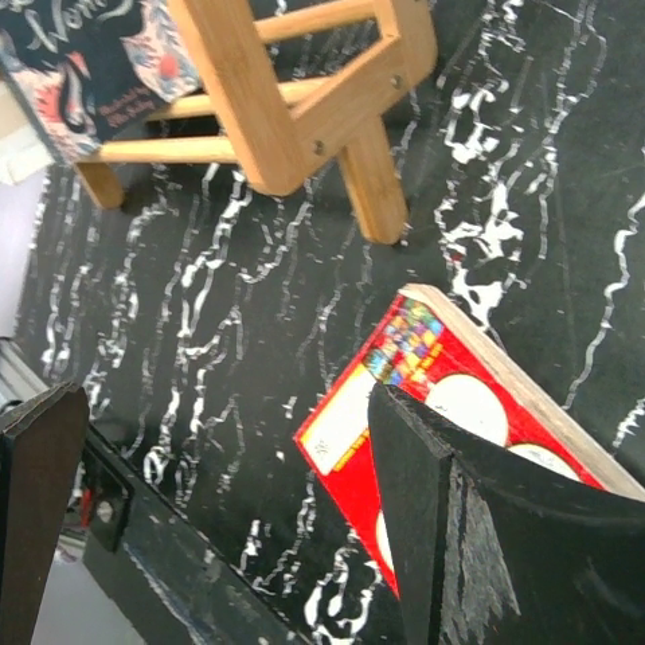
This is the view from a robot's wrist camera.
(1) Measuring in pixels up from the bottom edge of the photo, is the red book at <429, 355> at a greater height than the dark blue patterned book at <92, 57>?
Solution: No.
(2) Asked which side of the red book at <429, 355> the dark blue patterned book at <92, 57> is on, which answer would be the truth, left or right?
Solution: Left.
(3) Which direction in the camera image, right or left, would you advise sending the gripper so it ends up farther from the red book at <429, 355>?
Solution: Left.
